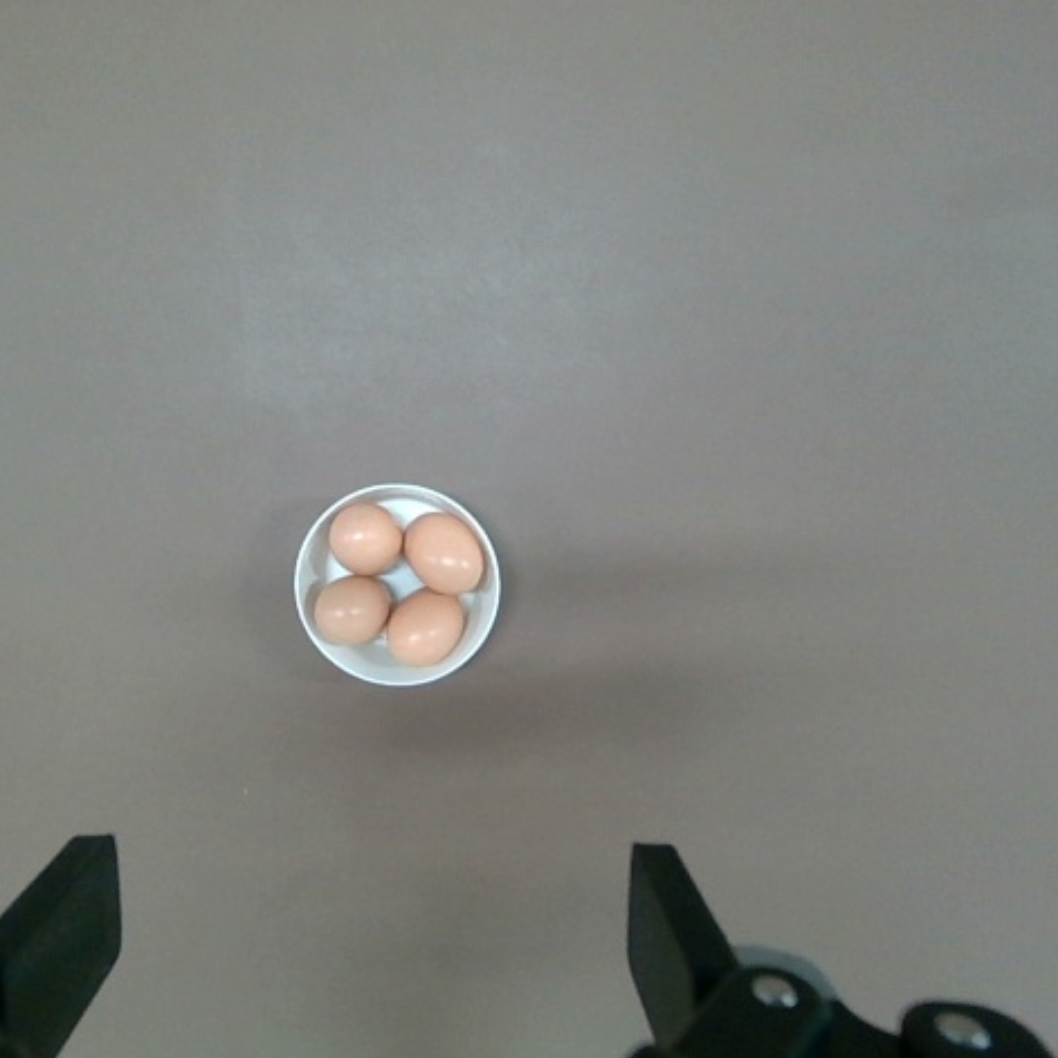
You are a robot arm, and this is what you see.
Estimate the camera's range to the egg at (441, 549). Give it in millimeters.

roughly 500 mm

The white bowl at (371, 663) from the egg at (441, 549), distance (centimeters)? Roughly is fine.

roughly 8 cm

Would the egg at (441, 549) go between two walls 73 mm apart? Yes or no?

yes

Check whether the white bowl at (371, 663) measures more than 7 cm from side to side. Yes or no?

yes

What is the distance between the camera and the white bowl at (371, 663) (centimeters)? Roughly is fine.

roughly 52 cm

